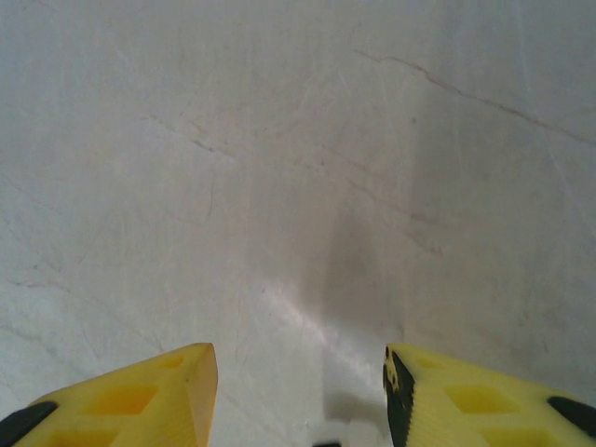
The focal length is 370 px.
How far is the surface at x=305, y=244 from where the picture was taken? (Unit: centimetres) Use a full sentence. The surface at x=305, y=244 is at a depth of 10.8 cm.
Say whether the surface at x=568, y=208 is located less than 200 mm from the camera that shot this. Yes.
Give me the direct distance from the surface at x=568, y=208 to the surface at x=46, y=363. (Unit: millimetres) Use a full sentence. distance from the surface at x=568, y=208 to the surface at x=46, y=363 is roughly 216 mm
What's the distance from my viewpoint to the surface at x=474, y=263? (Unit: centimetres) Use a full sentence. Relative to the camera, the surface at x=474, y=263 sits at a depth of 9.0 cm.
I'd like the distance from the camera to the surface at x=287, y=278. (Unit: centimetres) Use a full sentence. The surface at x=287, y=278 lies at roughly 11.2 cm from the camera.
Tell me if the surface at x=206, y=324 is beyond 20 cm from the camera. No.
